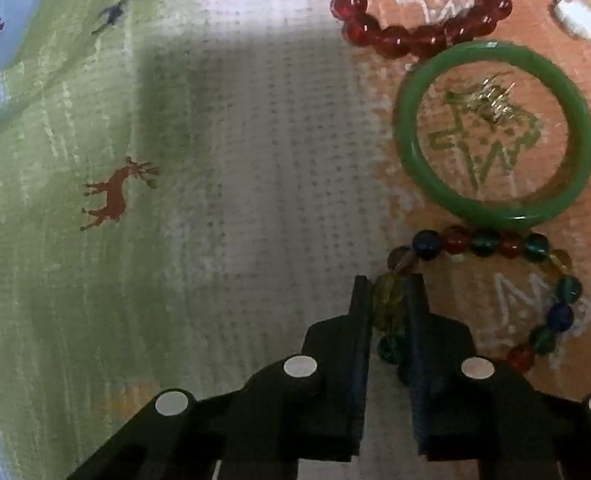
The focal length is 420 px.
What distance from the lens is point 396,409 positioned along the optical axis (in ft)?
0.389

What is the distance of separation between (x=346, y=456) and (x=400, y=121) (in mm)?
107

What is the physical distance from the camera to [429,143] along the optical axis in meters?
0.134

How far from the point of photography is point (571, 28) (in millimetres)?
128

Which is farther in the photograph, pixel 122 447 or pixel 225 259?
pixel 225 259

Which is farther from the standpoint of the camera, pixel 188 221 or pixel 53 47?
pixel 53 47

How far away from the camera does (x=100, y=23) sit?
0.513ft

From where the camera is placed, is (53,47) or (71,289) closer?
(71,289)

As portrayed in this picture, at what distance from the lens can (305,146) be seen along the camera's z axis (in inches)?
5.52

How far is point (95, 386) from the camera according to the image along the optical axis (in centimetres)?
13.6

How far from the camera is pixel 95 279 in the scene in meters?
0.144

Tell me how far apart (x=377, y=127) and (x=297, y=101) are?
31 mm

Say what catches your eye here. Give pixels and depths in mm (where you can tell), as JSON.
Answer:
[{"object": "green bangle", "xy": [494, 136]}, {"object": "multicoloured bracelet", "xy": [487, 285]}, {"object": "striped cloth", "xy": [110, 83], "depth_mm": 154}]

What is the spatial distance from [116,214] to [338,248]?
3.33 inches

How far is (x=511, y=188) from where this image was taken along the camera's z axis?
0.411 ft

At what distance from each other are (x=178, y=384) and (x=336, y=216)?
79 mm

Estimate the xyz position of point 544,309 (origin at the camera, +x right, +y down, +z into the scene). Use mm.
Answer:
(79, 25, 116)

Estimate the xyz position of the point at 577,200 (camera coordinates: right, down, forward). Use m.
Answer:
(0.097, -0.012, 0.119)
